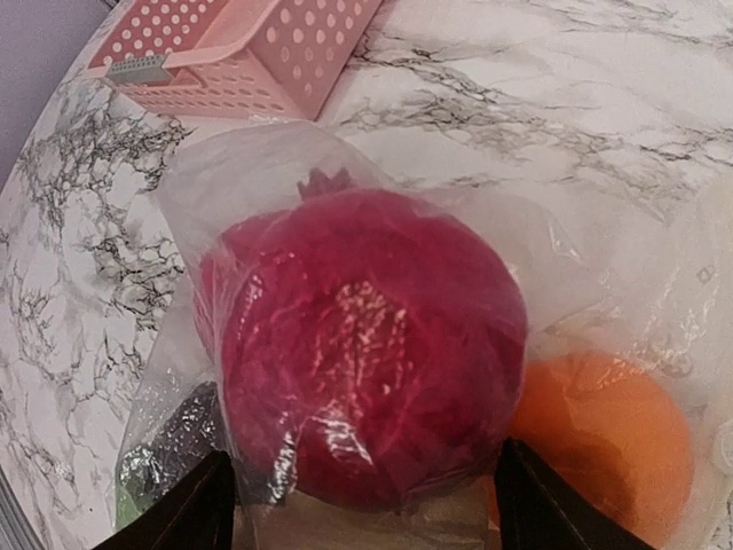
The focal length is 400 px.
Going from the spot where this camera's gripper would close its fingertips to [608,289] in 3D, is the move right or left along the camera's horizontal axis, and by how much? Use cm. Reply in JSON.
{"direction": "right", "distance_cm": 11.1}

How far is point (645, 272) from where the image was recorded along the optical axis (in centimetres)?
14.6

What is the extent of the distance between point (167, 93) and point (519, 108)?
0.235 meters

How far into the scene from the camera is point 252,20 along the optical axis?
30.2cm

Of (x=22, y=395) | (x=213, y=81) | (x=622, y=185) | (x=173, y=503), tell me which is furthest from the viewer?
(x=22, y=395)

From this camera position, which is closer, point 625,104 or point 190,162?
point 625,104

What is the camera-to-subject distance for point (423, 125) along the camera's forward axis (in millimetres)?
208

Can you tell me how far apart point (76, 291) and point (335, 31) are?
0.299m

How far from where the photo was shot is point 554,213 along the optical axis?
0.169 meters

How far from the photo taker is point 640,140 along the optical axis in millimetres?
161

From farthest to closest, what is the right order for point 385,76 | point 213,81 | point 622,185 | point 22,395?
1. point 22,395
2. point 385,76
3. point 213,81
4. point 622,185

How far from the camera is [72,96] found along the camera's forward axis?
0.447m

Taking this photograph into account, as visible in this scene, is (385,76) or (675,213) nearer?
(675,213)

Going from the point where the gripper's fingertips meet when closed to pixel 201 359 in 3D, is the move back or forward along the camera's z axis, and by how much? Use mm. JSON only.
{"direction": "forward", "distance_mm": 124}

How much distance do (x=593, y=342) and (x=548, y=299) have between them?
28 millimetres

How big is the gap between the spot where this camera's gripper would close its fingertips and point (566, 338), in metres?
0.109

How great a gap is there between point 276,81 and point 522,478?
0.202 m

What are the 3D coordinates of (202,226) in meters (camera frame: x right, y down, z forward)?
(-0.100, -0.029, 0.240)

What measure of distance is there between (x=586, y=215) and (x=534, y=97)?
0.075 metres

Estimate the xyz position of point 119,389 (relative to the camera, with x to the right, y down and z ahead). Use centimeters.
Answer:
(-16.9, 8.3, 23.8)

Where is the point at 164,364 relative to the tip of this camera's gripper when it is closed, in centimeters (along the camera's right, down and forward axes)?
(-12.3, 0.7, 13.1)

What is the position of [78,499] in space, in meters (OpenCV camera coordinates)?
(-0.228, 0.185, 0.230)

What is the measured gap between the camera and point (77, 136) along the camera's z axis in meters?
0.386

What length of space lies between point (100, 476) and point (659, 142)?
1.376 ft

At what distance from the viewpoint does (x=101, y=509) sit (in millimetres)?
218

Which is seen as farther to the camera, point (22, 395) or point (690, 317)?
point (22, 395)

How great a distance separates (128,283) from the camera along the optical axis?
0.262m
